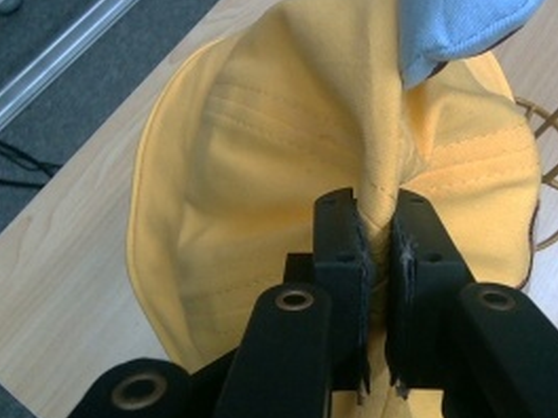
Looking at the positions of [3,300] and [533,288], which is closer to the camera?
[533,288]

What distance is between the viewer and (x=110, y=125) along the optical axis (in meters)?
0.467

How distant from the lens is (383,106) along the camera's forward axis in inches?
3.95

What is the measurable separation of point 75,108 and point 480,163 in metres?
1.205

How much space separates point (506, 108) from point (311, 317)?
116 mm

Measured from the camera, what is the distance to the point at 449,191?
0.136 metres

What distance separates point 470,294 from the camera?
0.232 ft

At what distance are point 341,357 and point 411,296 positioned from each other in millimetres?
17

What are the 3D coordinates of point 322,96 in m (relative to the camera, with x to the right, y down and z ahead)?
(0.013, -0.033, 0.135)

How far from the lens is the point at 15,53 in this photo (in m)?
1.237

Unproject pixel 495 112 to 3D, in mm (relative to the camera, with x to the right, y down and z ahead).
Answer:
(71, -31, 143)

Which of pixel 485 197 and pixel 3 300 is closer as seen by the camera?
pixel 485 197

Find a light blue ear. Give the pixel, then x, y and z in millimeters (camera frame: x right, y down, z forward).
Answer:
(470,9), at (38, -40, 88)

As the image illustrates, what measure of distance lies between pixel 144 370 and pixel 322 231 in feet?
0.142

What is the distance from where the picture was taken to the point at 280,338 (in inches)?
2.54

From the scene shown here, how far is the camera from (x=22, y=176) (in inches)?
45.11

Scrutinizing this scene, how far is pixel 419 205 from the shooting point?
0.332 feet

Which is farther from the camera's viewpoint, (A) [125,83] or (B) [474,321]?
(A) [125,83]
